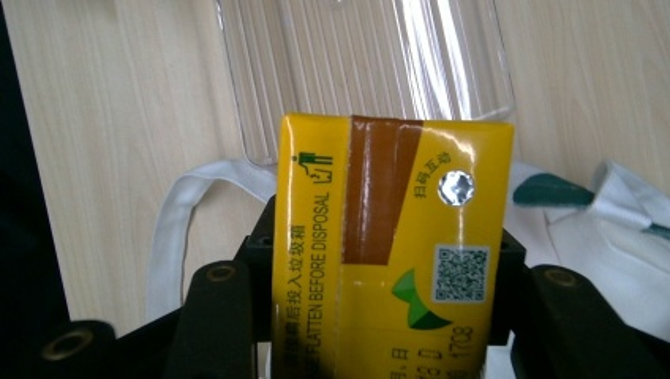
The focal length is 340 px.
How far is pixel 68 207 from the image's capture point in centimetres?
25.3

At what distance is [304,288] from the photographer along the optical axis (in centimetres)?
7.0

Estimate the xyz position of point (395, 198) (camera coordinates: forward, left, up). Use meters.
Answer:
(0.068, -0.012, -0.001)

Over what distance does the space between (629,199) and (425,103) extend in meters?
0.142

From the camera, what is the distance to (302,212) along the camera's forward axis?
6.9 cm

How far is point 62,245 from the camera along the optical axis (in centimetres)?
25.2

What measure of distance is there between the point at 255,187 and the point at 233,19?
143 millimetres

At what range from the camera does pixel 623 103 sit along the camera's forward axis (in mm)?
268

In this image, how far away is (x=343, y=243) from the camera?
69 mm

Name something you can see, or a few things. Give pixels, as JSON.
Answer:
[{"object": "clear tray", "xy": [364, 71]}]

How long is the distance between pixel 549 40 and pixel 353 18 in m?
0.154

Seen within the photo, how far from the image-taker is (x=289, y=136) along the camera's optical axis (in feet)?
0.220

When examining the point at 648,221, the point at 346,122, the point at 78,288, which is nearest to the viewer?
the point at 346,122

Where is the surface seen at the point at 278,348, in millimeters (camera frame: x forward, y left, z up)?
(72, 12, -33)

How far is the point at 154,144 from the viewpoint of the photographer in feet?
0.838

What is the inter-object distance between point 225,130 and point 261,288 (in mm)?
201

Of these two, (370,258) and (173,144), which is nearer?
(370,258)

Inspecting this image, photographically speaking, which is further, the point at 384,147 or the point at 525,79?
the point at 525,79
